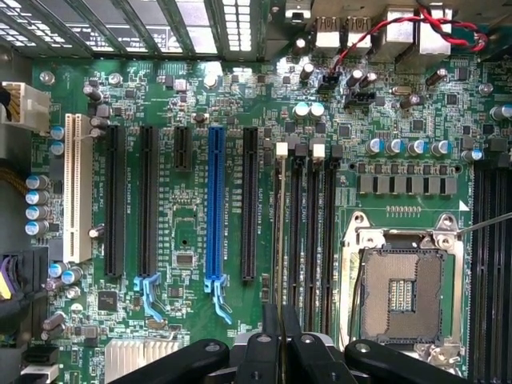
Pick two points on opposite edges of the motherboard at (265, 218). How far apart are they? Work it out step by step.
Physical size ≈ 27.2 cm
Opposite edges: (28, 222), (471, 215)
Apparent size = √((471 - 28)² + (222 - 215)²) = 443 px
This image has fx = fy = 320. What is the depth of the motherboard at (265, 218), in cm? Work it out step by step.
Distance from the camera = focal length × physical size / apparent size = 320 × 27.2 / 443 = 19.6 cm
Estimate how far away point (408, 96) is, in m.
0.195
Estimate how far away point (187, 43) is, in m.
0.175
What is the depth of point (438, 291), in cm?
19.5
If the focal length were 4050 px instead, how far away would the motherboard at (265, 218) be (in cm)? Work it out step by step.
Distance from the camera = focal length × physical size / apparent size = 4050 × 27.2 / 443 = 248.7 cm
